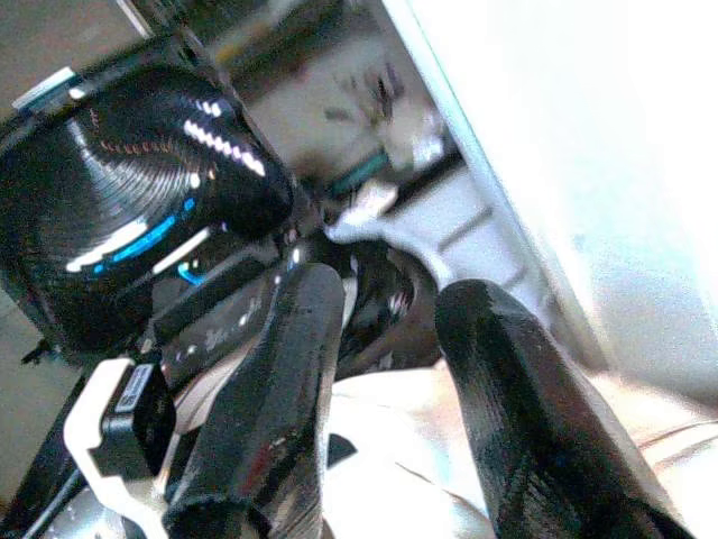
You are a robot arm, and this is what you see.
**Question:** Looking at this photo, what's the depth of the spot at (x=486, y=130)?
**Answer:** Seen from the camera, the spot at (x=486, y=130) lies at a depth of 13in.

**Question:** Please tell me the depth of the spot at (x=181, y=33) as seen from the camera.
**Answer:** The camera sees the spot at (x=181, y=33) at a depth of 27in.

**Question:** How far off is the spot at (x=272, y=211) from whoever took this picture?
**Answer:** The spot at (x=272, y=211) has a depth from the camera of 29in.

**Question:** What is the depth value of the spot at (x=148, y=505)?
**Answer:** Seen from the camera, the spot at (x=148, y=505) lies at a depth of 8in.

**Question:** How much distance separates the camera from the spot at (x=77, y=340)?
**Answer:** Measured from the camera, the spot at (x=77, y=340) is 29in away.

**Question:** Does the spot at (x=608, y=338) appear closer to the camera than the spot at (x=523, y=500) in this picture? Yes or no?
**Answer:** No.

**Question:** Find the real distance, not the image one, between the spot at (x=148, y=505) and the spot at (x=486, y=130).
**Answer:** The actual distance between the spot at (x=148, y=505) and the spot at (x=486, y=130) is close to 12in.

**Question:** Can you measure the spot at (x=272, y=211) to the spot at (x=608, y=338)?
**Answer:** Measured in 3D, the distance from the spot at (x=272, y=211) to the spot at (x=608, y=338) is 20in.

